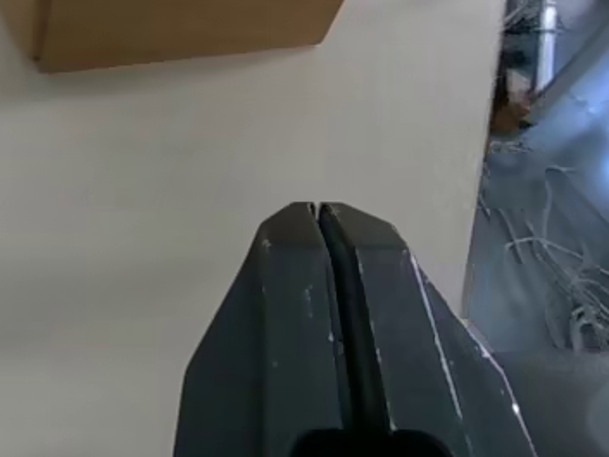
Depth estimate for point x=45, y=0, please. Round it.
Its depth is about 6 in.
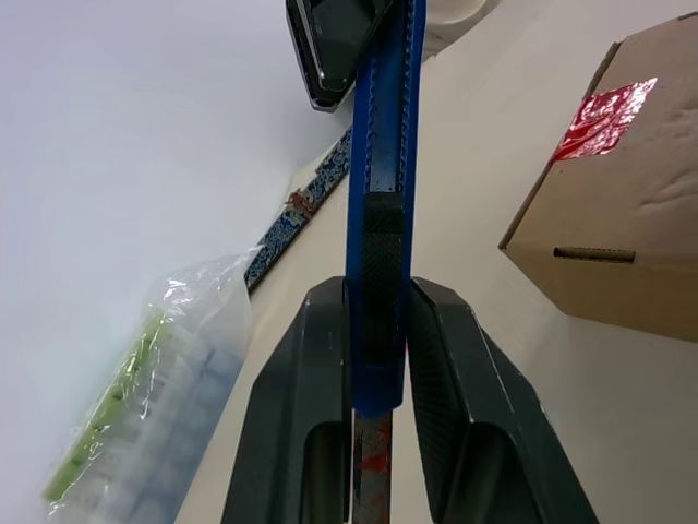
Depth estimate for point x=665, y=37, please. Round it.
Its depth is about 7 in.
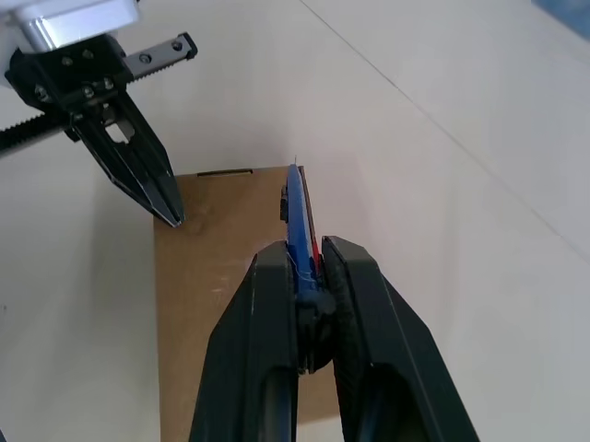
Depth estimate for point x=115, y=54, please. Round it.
Its depth is about 7 in.
